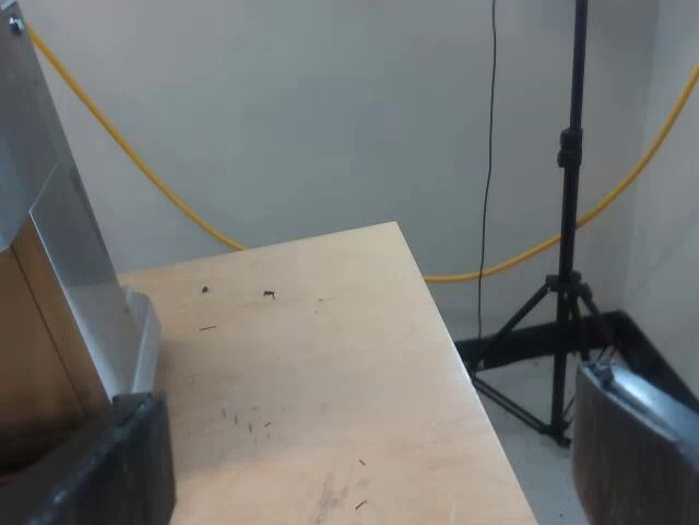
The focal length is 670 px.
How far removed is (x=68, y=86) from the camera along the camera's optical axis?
110.4 cm

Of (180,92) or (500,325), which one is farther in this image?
(500,325)

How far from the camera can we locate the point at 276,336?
625 mm

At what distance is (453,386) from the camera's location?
542mm

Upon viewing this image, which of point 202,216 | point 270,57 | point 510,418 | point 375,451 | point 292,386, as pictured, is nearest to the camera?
point 375,451

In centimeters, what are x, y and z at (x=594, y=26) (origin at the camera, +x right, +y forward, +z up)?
(42.7, 122.2, 45.0)

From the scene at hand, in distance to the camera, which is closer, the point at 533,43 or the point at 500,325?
the point at 533,43

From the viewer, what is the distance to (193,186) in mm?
1241

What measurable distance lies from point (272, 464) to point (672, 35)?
1.099 m

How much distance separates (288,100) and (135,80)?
0.255 m

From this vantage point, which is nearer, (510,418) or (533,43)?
(533,43)

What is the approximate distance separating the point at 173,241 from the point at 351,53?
1.598 ft

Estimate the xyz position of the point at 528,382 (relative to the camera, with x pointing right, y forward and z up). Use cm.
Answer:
(40.9, 162.2, -26.0)

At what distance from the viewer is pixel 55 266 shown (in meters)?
0.408

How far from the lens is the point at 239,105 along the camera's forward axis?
1.171m

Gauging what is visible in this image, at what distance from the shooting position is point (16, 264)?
15.62 inches

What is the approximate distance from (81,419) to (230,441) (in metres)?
0.110

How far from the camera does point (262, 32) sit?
1.109m

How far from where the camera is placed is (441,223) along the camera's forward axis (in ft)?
4.546

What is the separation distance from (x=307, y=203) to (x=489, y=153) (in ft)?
1.219

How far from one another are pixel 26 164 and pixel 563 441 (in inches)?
49.49

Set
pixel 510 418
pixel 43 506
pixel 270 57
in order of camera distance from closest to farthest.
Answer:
pixel 43 506 < pixel 270 57 < pixel 510 418

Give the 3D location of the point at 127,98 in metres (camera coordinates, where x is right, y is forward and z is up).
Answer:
(-0.390, 1.131, 0.296)
